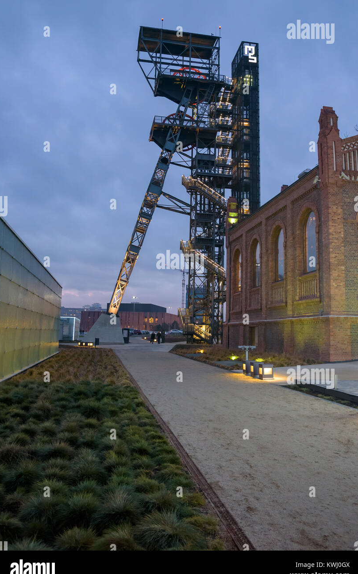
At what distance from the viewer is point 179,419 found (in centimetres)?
749

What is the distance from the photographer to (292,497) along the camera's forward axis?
13.2ft

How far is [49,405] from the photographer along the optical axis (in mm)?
7606

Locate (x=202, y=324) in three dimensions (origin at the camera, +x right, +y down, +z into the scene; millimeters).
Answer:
(2575, 4123, 42230)

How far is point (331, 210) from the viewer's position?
17.4m

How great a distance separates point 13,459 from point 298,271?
18071 millimetres

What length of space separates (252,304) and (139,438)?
22565 mm

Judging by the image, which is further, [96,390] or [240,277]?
[240,277]

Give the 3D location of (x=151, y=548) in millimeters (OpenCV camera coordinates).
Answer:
(-216, 2034, 3009)

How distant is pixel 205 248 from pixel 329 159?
89.5 ft

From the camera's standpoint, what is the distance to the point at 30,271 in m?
15.3

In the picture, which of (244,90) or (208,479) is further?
(244,90)

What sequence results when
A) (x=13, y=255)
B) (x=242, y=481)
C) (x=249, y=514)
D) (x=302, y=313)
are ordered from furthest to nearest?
(x=302, y=313), (x=13, y=255), (x=242, y=481), (x=249, y=514)

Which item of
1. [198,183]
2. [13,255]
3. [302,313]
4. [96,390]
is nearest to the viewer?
[96,390]

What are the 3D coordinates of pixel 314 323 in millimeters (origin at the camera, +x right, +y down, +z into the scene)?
(6500, 1761, 18459)

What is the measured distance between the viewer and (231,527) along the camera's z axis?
11.1 feet

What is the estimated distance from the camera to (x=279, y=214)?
2363 centimetres

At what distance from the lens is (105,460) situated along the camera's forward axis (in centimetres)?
480

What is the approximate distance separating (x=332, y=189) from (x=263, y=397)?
11.7m

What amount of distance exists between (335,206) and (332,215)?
0.50m

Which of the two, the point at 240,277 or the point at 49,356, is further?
the point at 240,277

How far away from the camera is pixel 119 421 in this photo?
6.93 m

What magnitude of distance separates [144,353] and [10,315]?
1547cm
